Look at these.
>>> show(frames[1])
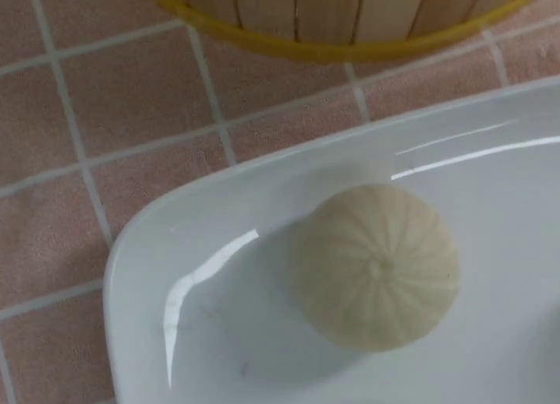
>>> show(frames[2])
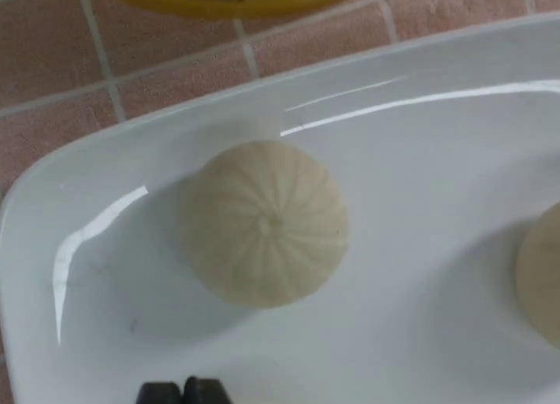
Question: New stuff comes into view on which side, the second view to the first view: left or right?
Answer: left

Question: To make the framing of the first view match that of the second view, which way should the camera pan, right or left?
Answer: right

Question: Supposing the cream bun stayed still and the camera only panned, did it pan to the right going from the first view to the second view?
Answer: yes

